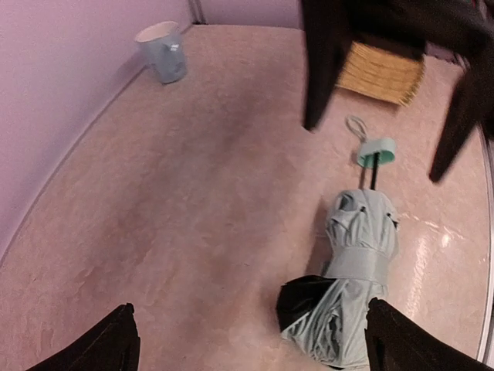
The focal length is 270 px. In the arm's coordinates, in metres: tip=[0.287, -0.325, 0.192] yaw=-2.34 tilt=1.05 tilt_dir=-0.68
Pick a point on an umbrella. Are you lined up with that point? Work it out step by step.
Umbrella: at (351, 294)
Spot straight below the gripper: (278, 336)
Gap right in the picture: about 0.066 m
Gap up in the picture: about 0.027 m
Picture right, in the arm's axes = (cos(yaw), sin(yaw)) = (cos(-2.34), sin(-2.34)) = (-0.696, -0.718)
Picture up, in the arm's axes = (-sin(yaw), cos(yaw)) = (0.718, -0.696)
Move = gap right * picture right + gap up * picture up = 0.066 * (-0.696, -0.718) + 0.027 * (0.718, -0.696) = (-0.027, -0.066) m
Target = tip + move = (0.287, -0.325) + (-0.027, -0.066) = (0.260, -0.391) m
Distance to move = sqrt((-0.027)^2 + (-0.066)^2) = 0.071 m
Lined up (within 0.02 m)? 0.071 >= 0.02, so no
